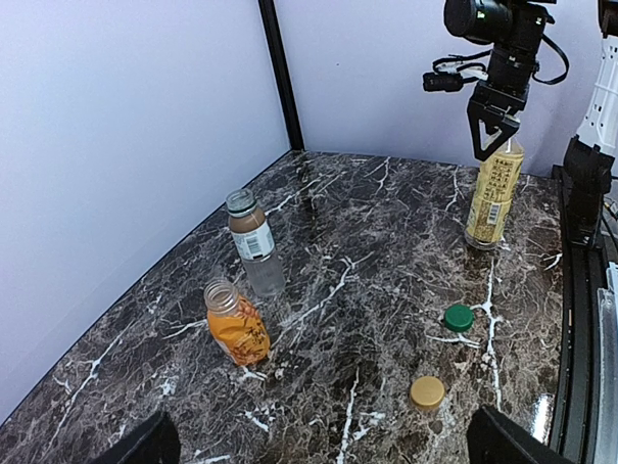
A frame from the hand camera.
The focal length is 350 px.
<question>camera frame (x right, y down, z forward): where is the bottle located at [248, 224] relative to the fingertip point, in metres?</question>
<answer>(-0.091, -0.083, 0.358)</answer>
